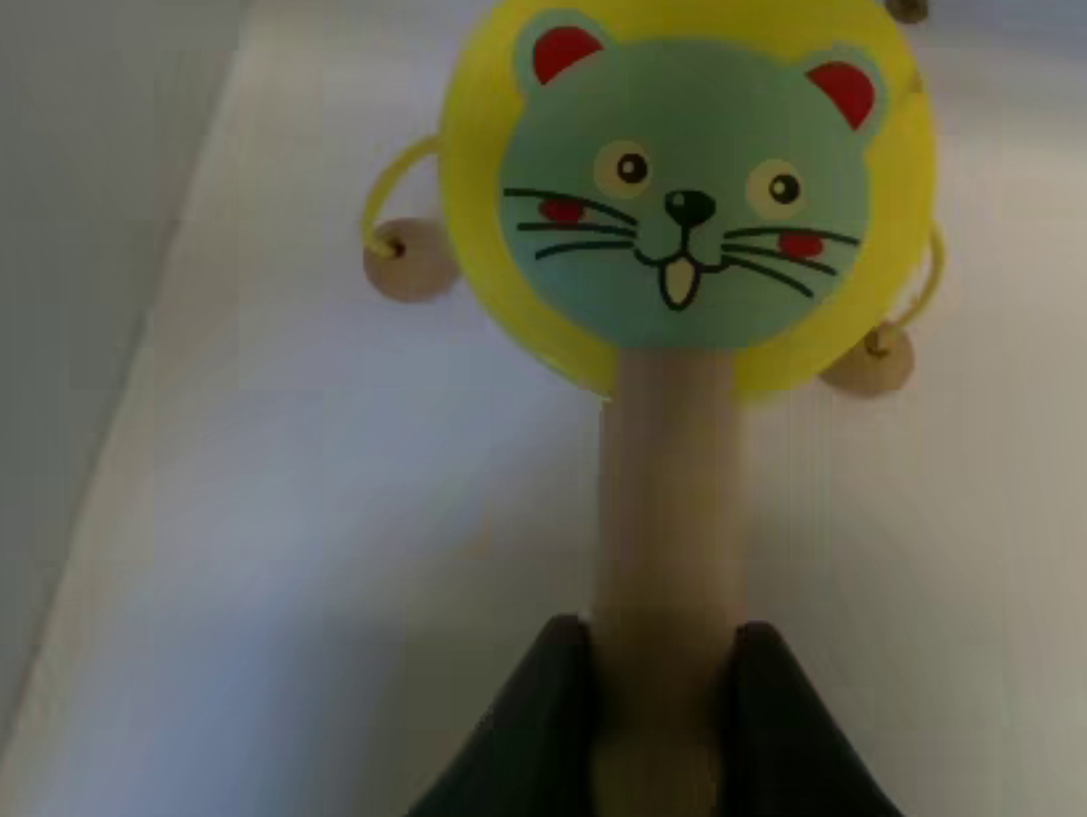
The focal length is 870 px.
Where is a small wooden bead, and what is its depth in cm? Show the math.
Location: (412, 274)
Endpoints: (410, 218), (410, 301)
Span in the image = 301 − 218 = 83 px
Real span ≈ 1.3 cm
Distance from the camera = focal length × real span ÷ span in the image = 870 × 1.3 ÷ 83 = 13.6 cm
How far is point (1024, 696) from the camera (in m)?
0.115
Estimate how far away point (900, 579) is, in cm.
11.9
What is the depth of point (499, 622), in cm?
11.2
